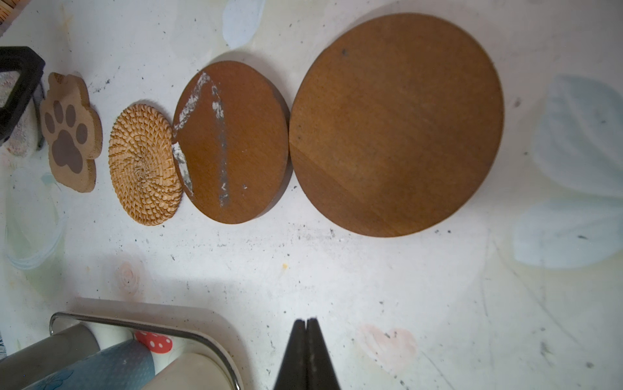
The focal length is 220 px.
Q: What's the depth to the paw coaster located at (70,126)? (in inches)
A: ~9.7 in
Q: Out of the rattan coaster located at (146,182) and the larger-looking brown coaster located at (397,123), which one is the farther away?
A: the rattan coaster
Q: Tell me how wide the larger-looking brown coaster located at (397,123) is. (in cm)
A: ~10.7 cm
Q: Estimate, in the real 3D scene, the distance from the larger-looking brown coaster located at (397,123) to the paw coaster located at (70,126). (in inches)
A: ~13.6 in
